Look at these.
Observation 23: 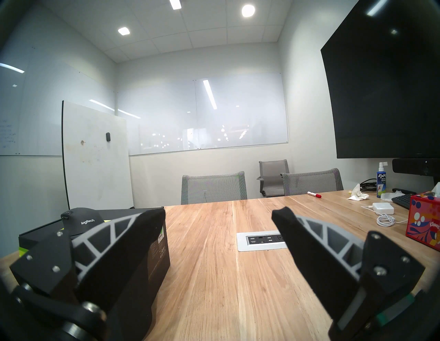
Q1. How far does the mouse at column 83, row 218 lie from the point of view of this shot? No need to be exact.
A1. 22 cm

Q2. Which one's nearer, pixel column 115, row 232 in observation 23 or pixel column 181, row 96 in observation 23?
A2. pixel column 115, row 232 in observation 23

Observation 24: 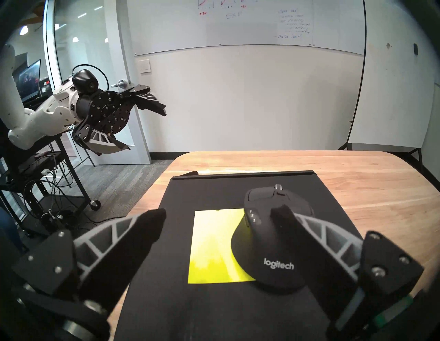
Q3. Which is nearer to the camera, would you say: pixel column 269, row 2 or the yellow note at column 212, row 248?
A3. the yellow note at column 212, row 248

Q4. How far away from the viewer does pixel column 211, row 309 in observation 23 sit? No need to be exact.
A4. 25 cm

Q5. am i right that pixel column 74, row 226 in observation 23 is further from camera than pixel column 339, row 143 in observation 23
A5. no

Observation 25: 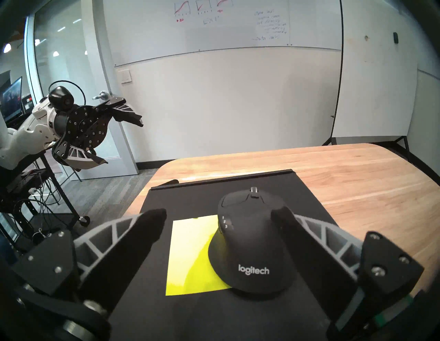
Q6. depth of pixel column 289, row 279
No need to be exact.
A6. 11 cm

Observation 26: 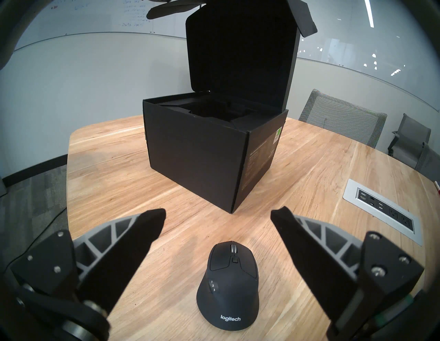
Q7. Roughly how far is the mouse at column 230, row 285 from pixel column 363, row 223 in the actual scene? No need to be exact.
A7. 32 cm

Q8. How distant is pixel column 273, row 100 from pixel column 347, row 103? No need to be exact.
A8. 78 cm

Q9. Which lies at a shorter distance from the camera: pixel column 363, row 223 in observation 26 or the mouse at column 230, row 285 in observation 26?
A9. the mouse at column 230, row 285 in observation 26

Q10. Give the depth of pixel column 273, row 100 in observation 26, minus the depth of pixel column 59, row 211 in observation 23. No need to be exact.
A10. -124 cm

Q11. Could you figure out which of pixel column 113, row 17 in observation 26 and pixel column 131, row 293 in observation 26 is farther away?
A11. pixel column 113, row 17 in observation 26

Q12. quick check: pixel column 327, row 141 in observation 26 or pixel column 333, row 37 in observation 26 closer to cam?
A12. pixel column 327, row 141 in observation 26

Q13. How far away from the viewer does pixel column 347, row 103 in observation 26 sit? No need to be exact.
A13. 82 cm

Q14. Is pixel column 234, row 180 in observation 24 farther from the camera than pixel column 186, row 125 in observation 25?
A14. no

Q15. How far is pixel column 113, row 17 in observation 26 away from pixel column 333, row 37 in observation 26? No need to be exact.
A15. 257 cm

